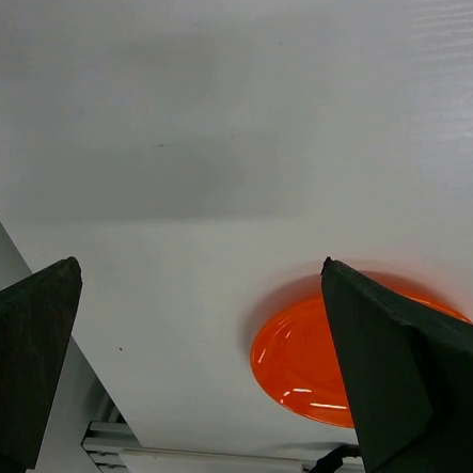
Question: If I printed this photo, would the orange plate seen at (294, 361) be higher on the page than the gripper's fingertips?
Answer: no

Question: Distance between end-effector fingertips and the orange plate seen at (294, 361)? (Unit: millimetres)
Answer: approx. 180 millimetres

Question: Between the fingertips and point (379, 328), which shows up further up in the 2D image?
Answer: the fingertips

